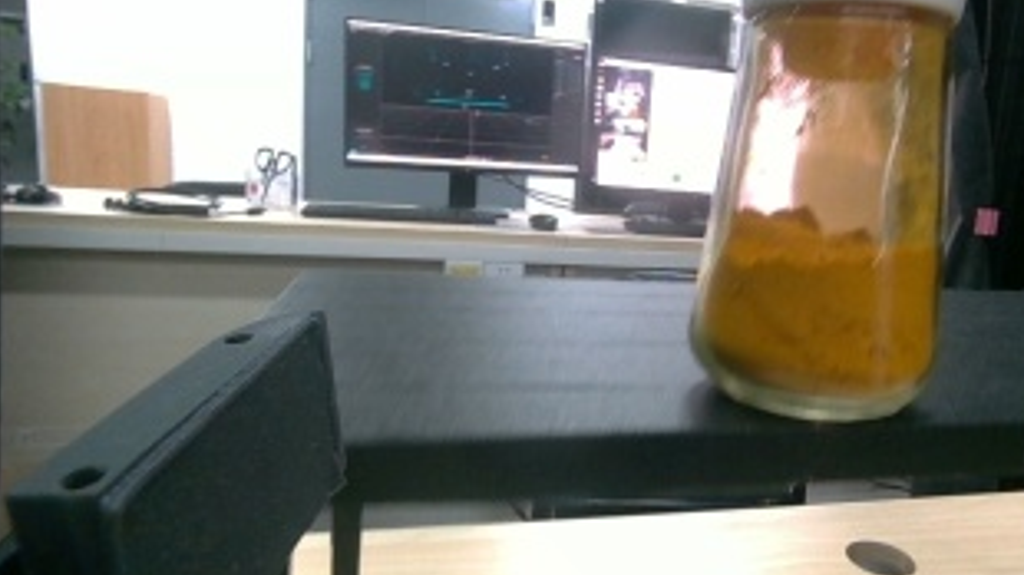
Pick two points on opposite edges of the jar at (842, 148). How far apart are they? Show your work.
Physical size ~ 5.6 cm
Edge pixels: (729, 136), (945, 160)
Size in the image = sqrt((945 - 729)**2 + (160 - 136)**2) = 217 px
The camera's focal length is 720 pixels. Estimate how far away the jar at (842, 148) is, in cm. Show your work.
Distance from the camera = focal length * physical size / size in the image = 720 * 5.6 / 217 = 18.6 cm
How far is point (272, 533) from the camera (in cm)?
8.0
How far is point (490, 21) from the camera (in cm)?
380.6
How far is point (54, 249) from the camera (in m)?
1.32
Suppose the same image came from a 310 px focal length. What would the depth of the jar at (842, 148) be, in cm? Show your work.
Distance from the camera = focal length * physical size / size in the image = 310 * 5.6 / 217 = 8.0 cm
